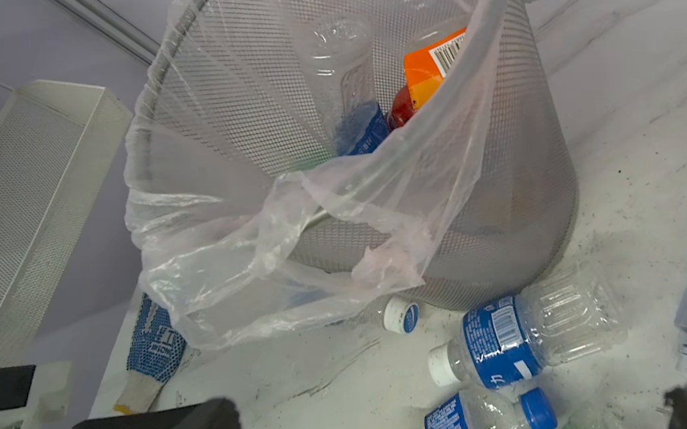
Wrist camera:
### Find the distance between the surface at x=327, y=98 and the camera. Report lengths in centimeters. Tell me briefly.
I'd estimate 43.2 centimeters.

### Say how much deeper the surface at x=29, y=136 sits than the surface at x=370, y=274. Report lengths in centimeters. Tell me briefly.
The surface at x=29, y=136 sits 45.9 centimeters further back.

### In the actual world, the surface at x=503, y=346 is how far from the surface at x=563, y=381? Report lengths in centimeters. Tell me briefly.
That's roughly 7.2 centimeters.

### Which would the camera see as farther away: the surface at x=459, y=95 or the surface at x=563, y=381? Tell me briefly.
Farther: the surface at x=563, y=381

### For this image, is the surface at x=120, y=27 less than 100 centimeters away from the camera?
Yes.

### Could you tell me how far apart the surface at x=459, y=95 and the surface at x=29, y=136 really are? Report lengths in centimeters. Tell me briefly.
Roughly 69.4 centimeters.

### What's the camera's distance to the surface at x=503, y=346? Report lengths in centimeters. Tell me briefly.
Maybe 33.9 centimeters.

